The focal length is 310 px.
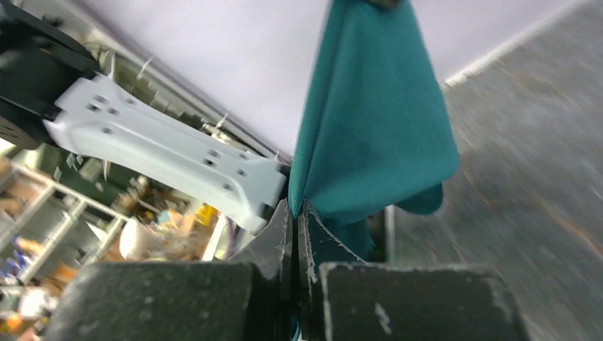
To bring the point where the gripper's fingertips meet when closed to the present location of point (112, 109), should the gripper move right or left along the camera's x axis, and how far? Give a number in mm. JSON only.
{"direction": "left", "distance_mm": 152}

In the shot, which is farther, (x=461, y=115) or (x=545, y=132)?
(x=461, y=115)

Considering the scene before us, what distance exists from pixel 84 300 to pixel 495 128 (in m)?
0.384

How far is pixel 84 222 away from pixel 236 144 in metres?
3.777

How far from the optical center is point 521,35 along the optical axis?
377 mm

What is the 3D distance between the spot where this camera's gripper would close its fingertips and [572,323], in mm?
203

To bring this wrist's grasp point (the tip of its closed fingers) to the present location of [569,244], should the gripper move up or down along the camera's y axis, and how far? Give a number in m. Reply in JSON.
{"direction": "down", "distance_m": 0.037}

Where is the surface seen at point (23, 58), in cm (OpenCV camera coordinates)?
(-20.9, -8.5, 23.0)

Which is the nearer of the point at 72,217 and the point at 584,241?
the point at 584,241

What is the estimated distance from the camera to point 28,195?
124.56 inches

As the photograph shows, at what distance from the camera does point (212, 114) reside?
62.9 cm

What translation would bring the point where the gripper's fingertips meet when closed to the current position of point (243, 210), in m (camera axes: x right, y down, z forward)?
(-0.048, 0.018, 0.122)

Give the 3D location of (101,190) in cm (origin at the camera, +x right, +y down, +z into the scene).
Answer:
(-235.0, 21.8, 361.0)

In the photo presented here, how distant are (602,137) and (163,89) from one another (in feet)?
2.085

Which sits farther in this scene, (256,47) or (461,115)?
(256,47)

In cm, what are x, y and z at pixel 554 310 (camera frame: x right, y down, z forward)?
(17.4, 9.5, 20.9)

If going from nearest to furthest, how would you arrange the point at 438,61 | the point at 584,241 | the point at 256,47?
the point at 584,241
the point at 438,61
the point at 256,47

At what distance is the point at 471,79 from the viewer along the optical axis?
0.403 m

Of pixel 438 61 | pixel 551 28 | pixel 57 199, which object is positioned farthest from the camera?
pixel 57 199

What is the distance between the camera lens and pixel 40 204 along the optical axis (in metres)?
3.204

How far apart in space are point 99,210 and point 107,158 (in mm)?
4078

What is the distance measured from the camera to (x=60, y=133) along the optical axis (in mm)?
237

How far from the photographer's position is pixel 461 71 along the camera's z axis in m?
0.429

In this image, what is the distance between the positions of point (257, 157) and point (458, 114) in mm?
265

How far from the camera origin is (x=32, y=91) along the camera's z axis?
228 millimetres

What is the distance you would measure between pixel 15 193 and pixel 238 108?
3.744m

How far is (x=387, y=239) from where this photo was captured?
1.187 ft
